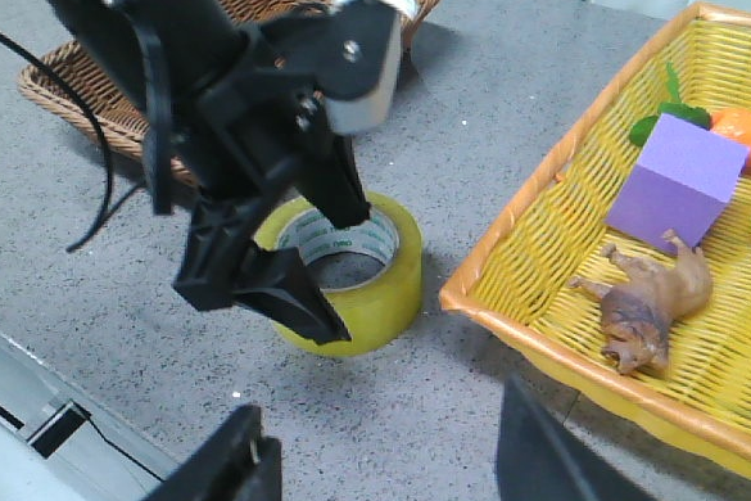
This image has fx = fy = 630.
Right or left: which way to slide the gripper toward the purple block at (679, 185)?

right

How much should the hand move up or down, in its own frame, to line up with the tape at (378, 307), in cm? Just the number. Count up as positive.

-8.2

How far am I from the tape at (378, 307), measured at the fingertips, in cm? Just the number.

26.4

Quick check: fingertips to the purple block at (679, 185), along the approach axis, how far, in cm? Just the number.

29.2

